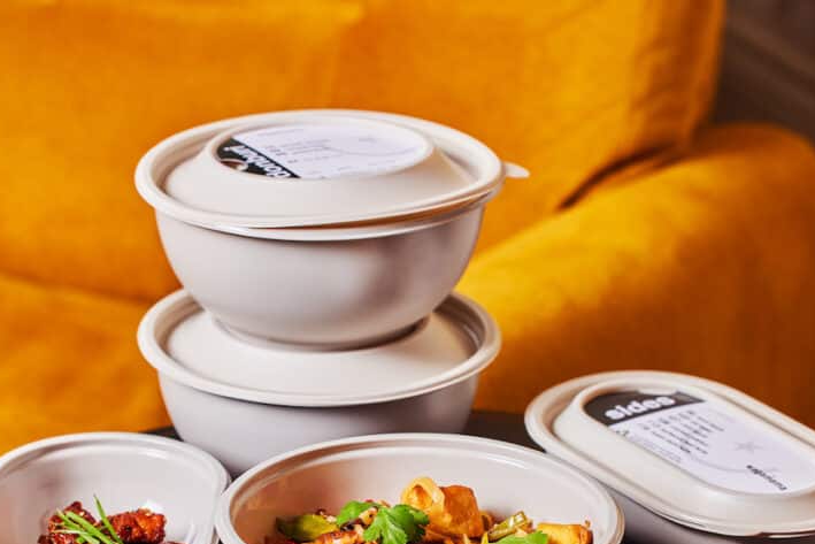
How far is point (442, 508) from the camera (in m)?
1.299
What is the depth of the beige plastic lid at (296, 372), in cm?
140.6
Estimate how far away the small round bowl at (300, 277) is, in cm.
136.2
